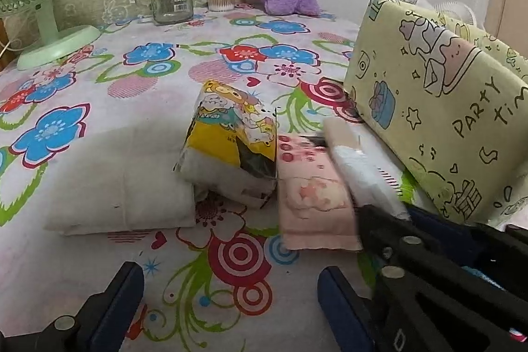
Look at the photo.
Operator: If a robot asked for the rightmost of the yellow cartoon tissue pack and the pink pouch picked the yellow cartoon tissue pack, did it make a mistake?
A) no B) yes
Robot: B)
Operator: A person facing the same way as the camera: which side of the yellow cartoon tissue pack is the pink pouch on for them, right or left?
A) right B) left
Robot: A)
Operator: Suppose the planner mirrors the frame horizontally. Which side, left or right, holds the folded white cloth at x=124, y=186?
A) right B) left
Robot: A)
Operator: Would swinging the camera right bring the folded white cloth at x=124, y=186 closer to the middle of the image?
A) no B) yes
Robot: A)
Operator: Using screen coordinates where y increases downward, is the dy needed to move a cursor from the pink pouch to the yellow cartoon tissue pack positive or negative?
A) negative B) positive
Robot: A)
